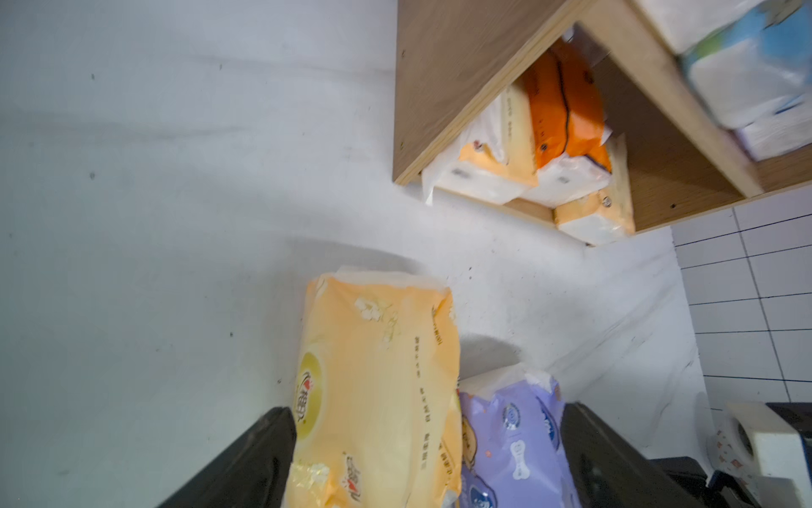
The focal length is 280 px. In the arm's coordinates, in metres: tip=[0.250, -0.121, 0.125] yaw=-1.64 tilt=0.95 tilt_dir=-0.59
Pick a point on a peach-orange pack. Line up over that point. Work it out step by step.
Peach-orange pack: pixel (377, 386)
Going straight down, the gripper lands at: (347, 394)
Gap right in the picture ≈ 0.016 m
Gap up in the picture ≈ 0.003 m
Picture right, in the arm's axes = (cos(yaw), sin(yaw)) = (cos(-1.64), sin(-1.64)) = (-0.069, -0.998)
Picture up, in the arm's axes = (-sin(yaw), cos(yaw)) = (0.998, -0.069)
Move = gap right · picture right + gap up · picture up = 0.016 · (-0.069, -0.998) + 0.003 · (0.998, -0.069) = (0.002, -0.016) m
Goal = tip + move = (0.250, -0.121) + (0.002, -0.016) = (0.252, -0.137) m
Distance to move = √(0.002² + (-0.016)²) = 0.016 m
Lined up to begin with (within 0.02 m)? 0.016 < 0.02, so yes
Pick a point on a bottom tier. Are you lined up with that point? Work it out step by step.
Bottom tier: pixel (677, 174)
Going straight down, the gripper lands at: (347, 394)
Gap right in the picture ≈ 0.349 m
Gap up in the picture ≈ 0.203 m
Picture right, in the arm's axes = (cos(yaw), sin(yaw)) = (cos(-1.64), sin(-1.64)) = (-0.069, -0.998)
Picture up, in the arm's axes = (-sin(yaw), cos(yaw)) = (0.998, -0.069)
Move = gap right · picture right + gap up · picture up = 0.349 · (-0.069, -0.998) + 0.203 · (0.998, -0.069) = (0.179, -0.362) m
Goal = tip + move = (0.250, -0.121) + (0.179, -0.362) = (0.429, -0.483) m
Distance to move = √(0.179² + (-0.362)²) = 0.404 m
Lined up (within 0.02 m)? 0.404 ≥ 0.02, so no
